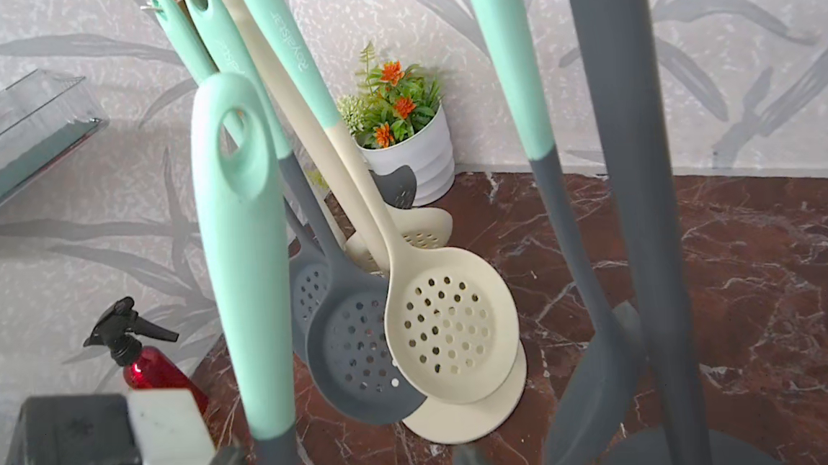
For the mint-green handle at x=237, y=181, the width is 1.9 centimeters.
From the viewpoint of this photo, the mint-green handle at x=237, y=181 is 10.7 centimeters away.
